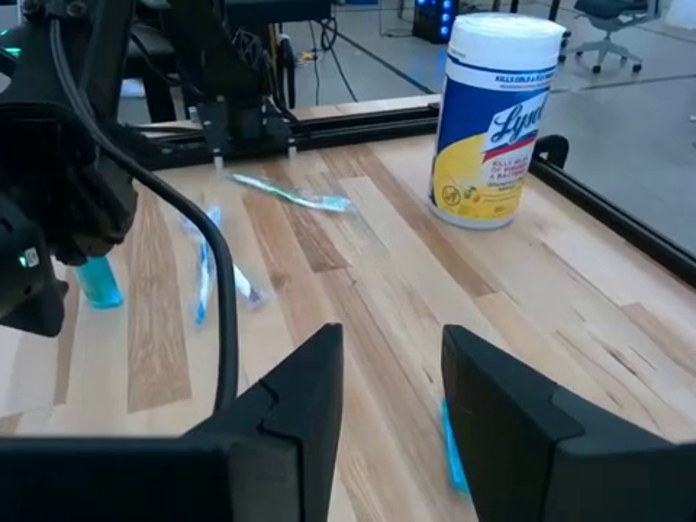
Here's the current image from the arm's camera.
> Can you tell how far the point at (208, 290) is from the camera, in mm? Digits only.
452
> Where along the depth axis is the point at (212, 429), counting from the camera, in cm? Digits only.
6.2
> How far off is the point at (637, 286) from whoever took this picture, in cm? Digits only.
47.3
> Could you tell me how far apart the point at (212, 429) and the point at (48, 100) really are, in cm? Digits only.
22.2
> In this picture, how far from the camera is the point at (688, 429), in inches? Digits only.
13.4
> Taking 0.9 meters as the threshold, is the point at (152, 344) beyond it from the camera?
no
